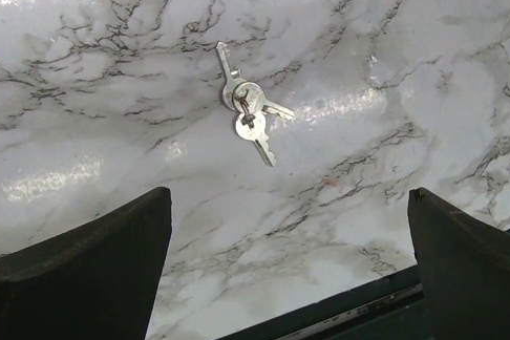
<question>Suppose a toss meant for the thin silver key at (234,80) hit the marble at (397,15) instead. Did it go wide to the right or left of the target, as seen by the camera? Return JSON.</question>
<answer>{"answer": "right"}</answer>
<question>If the gripper were directly over the marble at (397,15) but should be over the thin silver key at (234,80), which way should it shift to correct the error, right or left? Return JSON.</question>
<answer>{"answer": "left"}</answer>
